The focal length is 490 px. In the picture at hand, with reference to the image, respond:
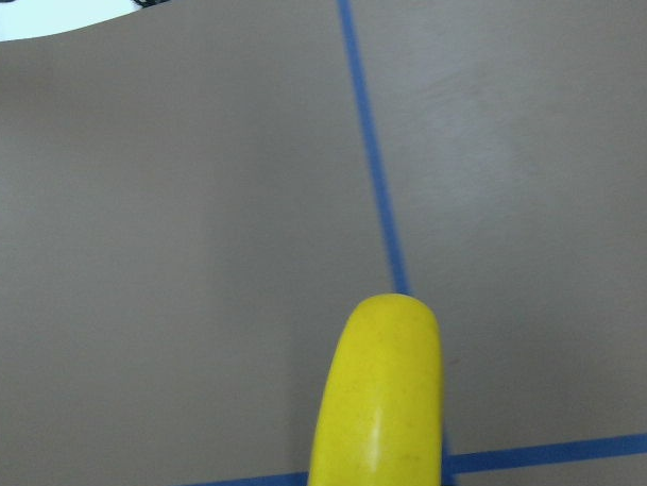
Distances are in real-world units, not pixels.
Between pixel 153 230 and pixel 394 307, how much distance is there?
0.275 metres

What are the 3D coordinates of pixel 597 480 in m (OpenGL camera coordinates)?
(0.146, -0.127, -0.259)

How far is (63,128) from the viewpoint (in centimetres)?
45.7

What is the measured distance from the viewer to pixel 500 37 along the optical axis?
35.3 centimetres

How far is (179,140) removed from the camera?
41.3 centimetres

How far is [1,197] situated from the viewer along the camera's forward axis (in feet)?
1.493

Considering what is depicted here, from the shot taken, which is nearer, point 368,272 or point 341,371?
point 341,371

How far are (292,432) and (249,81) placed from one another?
0.907 ft

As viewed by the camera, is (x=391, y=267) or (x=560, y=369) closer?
(x=560, y=369)

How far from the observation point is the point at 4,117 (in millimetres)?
485

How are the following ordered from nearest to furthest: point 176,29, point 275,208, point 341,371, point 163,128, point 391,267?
point 341,371 → point 391,267 → point 275,208 → point 163,128 → point 176,29

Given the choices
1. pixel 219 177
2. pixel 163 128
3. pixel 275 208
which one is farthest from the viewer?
pixel 163 128

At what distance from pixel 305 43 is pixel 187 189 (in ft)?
0.506

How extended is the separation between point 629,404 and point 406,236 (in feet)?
0.520

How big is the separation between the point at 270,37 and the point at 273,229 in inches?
6.81

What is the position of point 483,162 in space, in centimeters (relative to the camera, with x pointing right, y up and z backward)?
(10.8, 5.4, -33.0)

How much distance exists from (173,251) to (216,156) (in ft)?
0.273

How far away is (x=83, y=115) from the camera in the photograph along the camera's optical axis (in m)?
0.454

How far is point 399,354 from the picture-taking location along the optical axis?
0.155m

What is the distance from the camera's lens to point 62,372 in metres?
0.379

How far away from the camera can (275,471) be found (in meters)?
0.310

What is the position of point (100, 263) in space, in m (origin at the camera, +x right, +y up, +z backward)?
(-0.181, -0.016, -0.399)

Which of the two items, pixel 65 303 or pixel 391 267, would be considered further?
pixel 65 303
